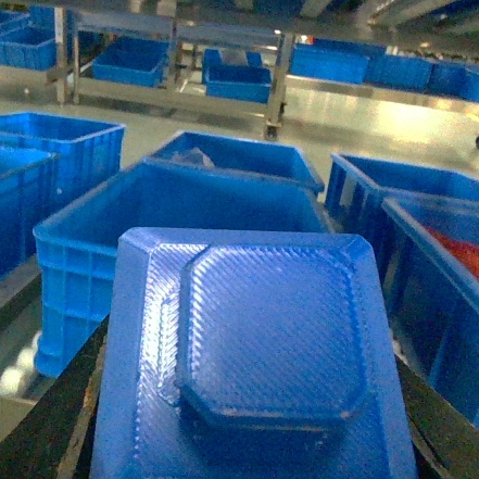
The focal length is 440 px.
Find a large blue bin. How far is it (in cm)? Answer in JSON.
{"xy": [244, 370], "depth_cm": 6.0}
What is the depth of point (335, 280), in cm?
6.6
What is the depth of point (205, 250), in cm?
6.7
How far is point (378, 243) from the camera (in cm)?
78.8
